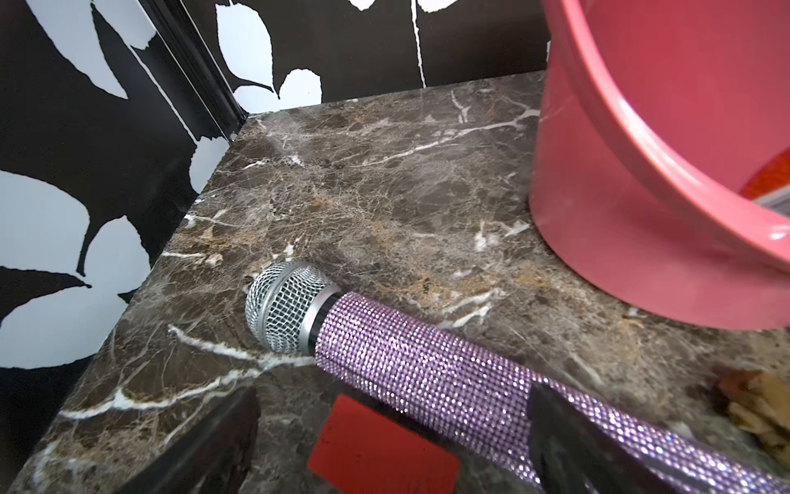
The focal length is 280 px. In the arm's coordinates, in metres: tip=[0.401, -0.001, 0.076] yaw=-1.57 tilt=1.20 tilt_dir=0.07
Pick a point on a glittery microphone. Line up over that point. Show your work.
Glittery microphone: at (427, 367)
Where the gripper would land: (399, 417)
Error right in the image ≈ 0.014 m
Error up in the image ≈ 0.015 m
Image right, in the arm's axes = (cos(yaw), sin(yaw)) = (cos(-1.57), sin(-1.57)) = (0.001, -1.000)
Image up, in the arm's axes = (-sin(yaw), cos(yaw)) = (1.000, 0.001)
Move = error right × image right + error up × image up = 0.014 × (0.001, -1.000) + 0.015 × (1.000, 0.001) = (0.015, -0.014) m
Goal = tip + move = (0.401, -0.001) + (0.015, -0.014) = (0.416, -0.015) m
Distance to move = √(0.015² + (-0.014)²) = 0.021 m
Already lined up (within 0.02 m)? 0.021 ≥ 0.02, so no
